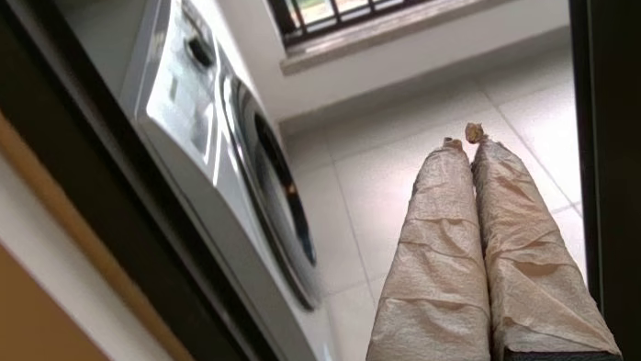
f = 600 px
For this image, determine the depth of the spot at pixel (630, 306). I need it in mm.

652

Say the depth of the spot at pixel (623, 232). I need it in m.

0.587

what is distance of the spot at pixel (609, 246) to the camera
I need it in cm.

59.9

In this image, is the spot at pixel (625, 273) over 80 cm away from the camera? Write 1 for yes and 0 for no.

0

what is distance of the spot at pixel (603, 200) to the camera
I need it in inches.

22.2

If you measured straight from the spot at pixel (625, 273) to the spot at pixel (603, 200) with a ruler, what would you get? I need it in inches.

4.6

